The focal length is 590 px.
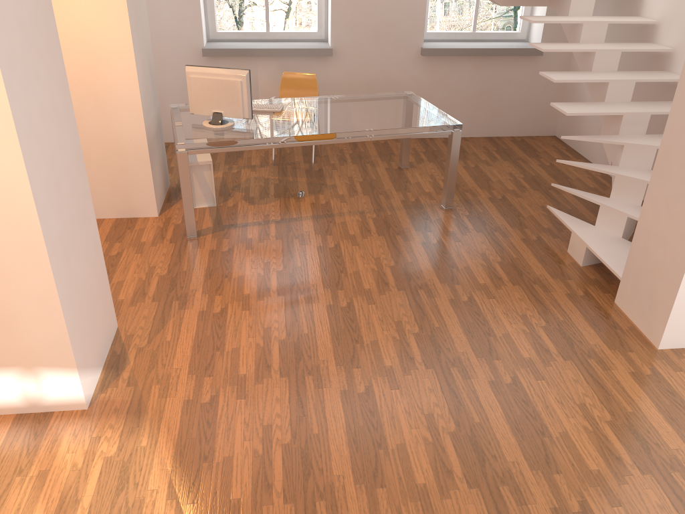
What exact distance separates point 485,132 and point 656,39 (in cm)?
211

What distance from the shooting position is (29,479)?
8.45 feet

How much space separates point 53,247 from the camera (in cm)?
259

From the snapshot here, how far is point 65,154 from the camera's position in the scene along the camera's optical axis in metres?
2.78

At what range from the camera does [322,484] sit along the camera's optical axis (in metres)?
2.58

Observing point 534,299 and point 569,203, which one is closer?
point 534,299

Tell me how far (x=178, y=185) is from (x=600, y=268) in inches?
144

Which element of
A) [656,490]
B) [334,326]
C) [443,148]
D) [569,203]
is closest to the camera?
[656,490]

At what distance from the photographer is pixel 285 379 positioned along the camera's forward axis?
125 inches

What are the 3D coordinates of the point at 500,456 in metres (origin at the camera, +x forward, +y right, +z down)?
(2.74, 0.73, 0.92)

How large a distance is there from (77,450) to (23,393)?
421mm

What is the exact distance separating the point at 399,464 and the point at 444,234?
2364mm

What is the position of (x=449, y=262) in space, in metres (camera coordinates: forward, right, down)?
(4.32, 0.78, 0.04)

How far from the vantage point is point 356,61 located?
6.32 m

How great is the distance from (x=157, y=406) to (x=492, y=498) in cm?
166

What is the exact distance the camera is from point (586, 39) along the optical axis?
506cm

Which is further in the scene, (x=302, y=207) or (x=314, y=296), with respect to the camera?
(x=302, y=207)

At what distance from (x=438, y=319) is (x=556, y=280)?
101cm

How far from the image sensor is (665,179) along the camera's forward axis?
3.33 metres

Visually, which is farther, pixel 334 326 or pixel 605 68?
pixel 605 68

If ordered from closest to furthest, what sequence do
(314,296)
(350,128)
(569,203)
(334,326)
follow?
1. (334,326)
2. (314,296)
3. (350,128)
4. (569,203)

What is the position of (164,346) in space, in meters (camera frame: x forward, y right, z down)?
(3.40, -1.02, 0.51)

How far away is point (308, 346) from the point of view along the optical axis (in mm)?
3423
